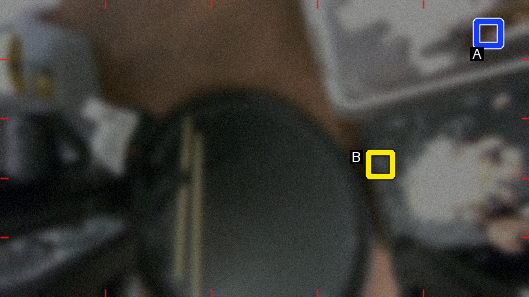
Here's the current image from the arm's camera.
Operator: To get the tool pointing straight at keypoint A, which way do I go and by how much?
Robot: right: 20.5 centimetres, up: 6.5 centimetres
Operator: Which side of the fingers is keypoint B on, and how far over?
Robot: right: 13.4 centimetres
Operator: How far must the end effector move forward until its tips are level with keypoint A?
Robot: 19.4 centimetres
